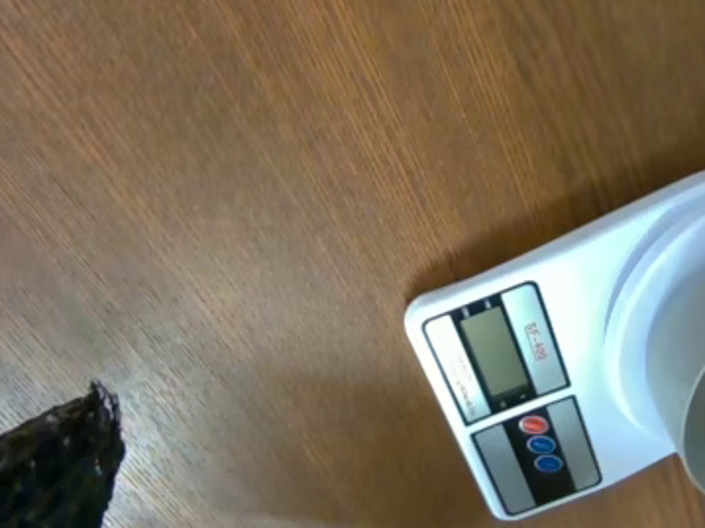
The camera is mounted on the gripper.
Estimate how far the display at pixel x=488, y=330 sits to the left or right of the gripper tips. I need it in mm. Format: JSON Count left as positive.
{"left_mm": -27}
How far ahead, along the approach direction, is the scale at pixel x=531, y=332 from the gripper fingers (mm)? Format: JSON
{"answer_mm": 173}
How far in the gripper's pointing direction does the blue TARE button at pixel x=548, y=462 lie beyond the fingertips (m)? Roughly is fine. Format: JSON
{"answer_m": 0.17}
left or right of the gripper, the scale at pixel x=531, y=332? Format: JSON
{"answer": "right"}
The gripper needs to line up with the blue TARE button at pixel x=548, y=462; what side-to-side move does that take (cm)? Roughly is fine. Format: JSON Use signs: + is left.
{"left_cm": -6}
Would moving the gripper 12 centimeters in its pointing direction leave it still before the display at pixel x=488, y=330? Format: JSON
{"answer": true}
